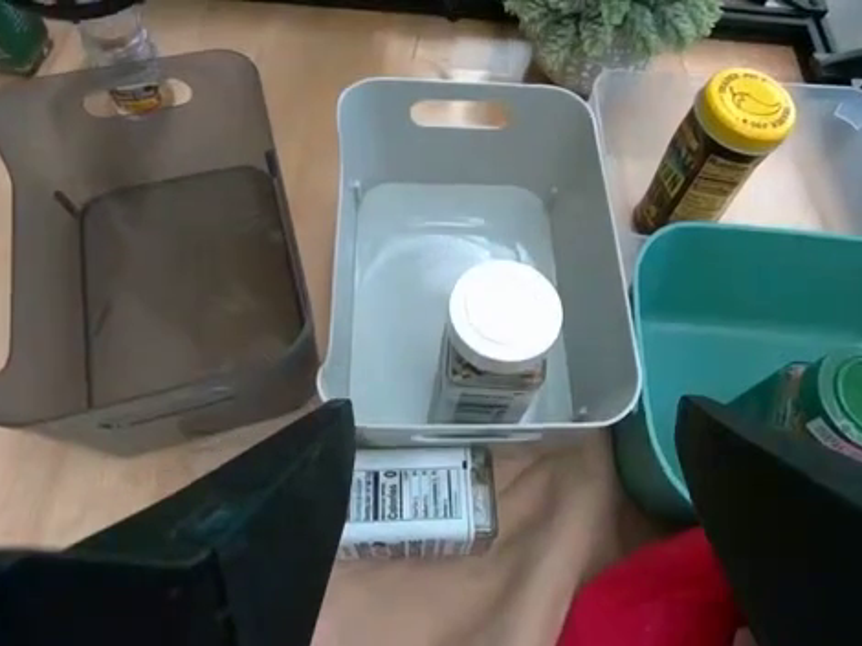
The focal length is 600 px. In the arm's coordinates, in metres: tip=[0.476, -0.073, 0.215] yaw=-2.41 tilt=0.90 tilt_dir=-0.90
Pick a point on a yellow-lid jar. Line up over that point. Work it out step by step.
Yellow-lid jar: at (712, 147)
Where the gripper would land: (442, 588)
Error right in the image ~ 0.132 m
Error up in the image ~ 0.200 m
Image right, in the arm's axes = (cos(yaw), sin(yaw)) = (cos(-2.41), sin(-2.41)) = (-0.744, -0.668)
Image up, in the arm's axes = (-sin(yaw), cos(yaw)) = (0.668, -0.744)
Move = error right * image right + error up * image up = 0.132 * (-0.744, -0.668) + 0.200 * (0.668, -0.744) = (0.035, -0.237) m
Target = tip + move = (0.476, -0.073) + (0.035, -0.237) = (0.511, -0.310) m
Length of the move = sqrt(0.035**2 + (-0.237)**2) = 0.240 m
Lined up to begin with (within 0.02 m)? 0.240 >= 0.02, so no
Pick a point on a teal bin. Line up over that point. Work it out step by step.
Teal bin: at (694, 303)
Where the gripper would land: (442, 588)
Error right in the image ~ 0.146 m
Error up in the image ~ 0.154 m
Image right, in the arm's axes = (cos(yaw), sin(yaw)) = (cos(-2.41), sin(-2.41)) = (-0.744, -0.668)
Image up, in the arm's axes = (-sin(yaw), cos(yaw)) = (0.668, -0.744)
Move = error right * image right + error up * image up = 0.146 * (-0.744, -0.668) + 0.154 * (0.668, -0.744) = (-0.006, -0.212) m
Target = tip + move = (0.476, -0.073) + (-0.006, -0.212) = (0.470, -0.285) m
Length of the move = sqrt((-0.006)**2 + (-0.212)**2) = 0.212 m
Lined up to begin with (within 0.02 m)? 0.212 >= 0.02, so no
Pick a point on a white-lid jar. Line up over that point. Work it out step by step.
White-lid jar: at (505, 344)
Where the gripper would land: (442, 588)
Error right in the image ~ 0.017 m
Error up in the image ~ 0.072 m
Image right, in the arm's axes = (cos(yaw), sin(yaw)) = (cos(-2.41), sin(-2.41)) = (-0.744, -0.668)
Image up, in the arm's axes = (-sin(yaw), cos(yaw)) = (0.668, -0.744)
Move = error right * image right + error up * image up = 0.017 * (-0.744, -0.668) + 0.072 * (0.668, -0.744) = (0.035, -0.065) m
Target = tip + move = (0.476, -0.073) + (0.035, -0.065) = (0.511, -0.138) m
Length of the move = sqrt(0.035**2 + (-0.065)**2) = 0.074 m
Lined up to begin with (within 0.02 m)? 0.074 >= 0.02, so no
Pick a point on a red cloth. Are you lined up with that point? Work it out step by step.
Red cloth: at (657, 615)
Where the gripper would land: (442, 588)
Error right in the image ~ 0.093 m
Error up in the image ~ -0.013 m
Image right, in the arm's axes = (cos(yaw), sin(yaw)) = (cos(-2.41), sin(-2.41)) = (-0.744, -0.668)
Image up, in the arm's axes = (-sin(yaw), cos(yaw)) = (0.668, -0.744)
Move = error right * image right + error up * image up = 0.093 * (-0.744, -0.668) + (-0.013) * (0.668, -0.744) = (-0.078, -0.052) m
Target = tip + move = (0.476, -0.073) + (-0.078, -0.052) = (0.398, -0.125) m
Length of the move = sqrt((-0.078)**2 + (-0.052)**2) = 0.094 m
Lined up (within 0.02 m)? 0.094 >= 0.02, so no
